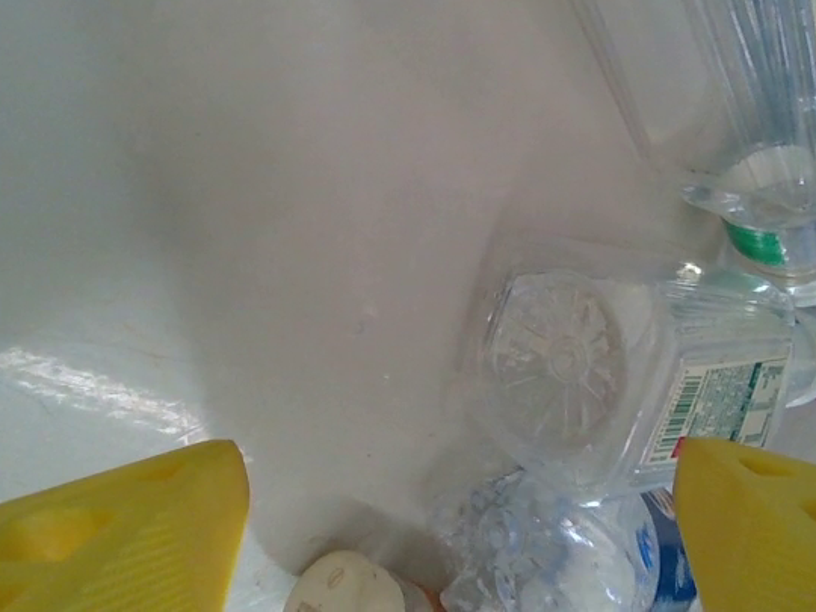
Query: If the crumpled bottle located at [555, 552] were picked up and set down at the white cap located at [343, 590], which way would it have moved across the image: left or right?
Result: left
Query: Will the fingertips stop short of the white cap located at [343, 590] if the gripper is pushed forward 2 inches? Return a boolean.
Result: False
